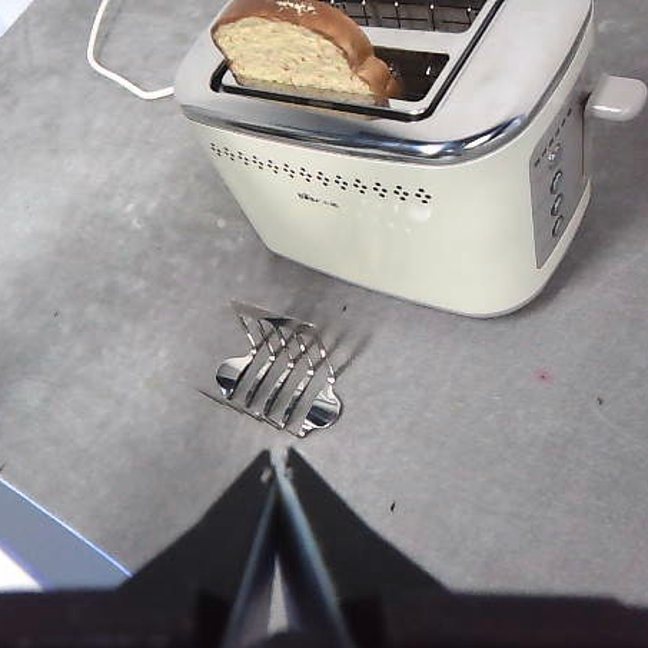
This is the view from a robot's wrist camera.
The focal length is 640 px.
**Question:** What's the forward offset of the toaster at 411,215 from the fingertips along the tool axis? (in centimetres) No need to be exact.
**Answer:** Roughly 28 centimeters.

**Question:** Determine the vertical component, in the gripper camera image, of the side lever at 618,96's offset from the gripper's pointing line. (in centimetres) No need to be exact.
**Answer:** Nudge it 7 centimeters up.

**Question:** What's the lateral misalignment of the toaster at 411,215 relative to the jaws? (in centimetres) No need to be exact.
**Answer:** I'd say 8 centimeters to the right.

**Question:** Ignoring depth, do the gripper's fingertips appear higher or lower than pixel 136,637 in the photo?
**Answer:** In the photo, the gripper's fingertips appear higher than pixel 136,637.

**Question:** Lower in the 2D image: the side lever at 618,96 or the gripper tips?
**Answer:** In the 2D image, the gripper tips appear lower than the side lever at 618,96.

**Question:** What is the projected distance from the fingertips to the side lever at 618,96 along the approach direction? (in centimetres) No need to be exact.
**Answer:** The side lever at 618,96: 28 centimeters.

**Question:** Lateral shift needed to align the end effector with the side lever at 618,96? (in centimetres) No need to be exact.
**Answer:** For the side lever at 618,96: 19 centimeters to the right.

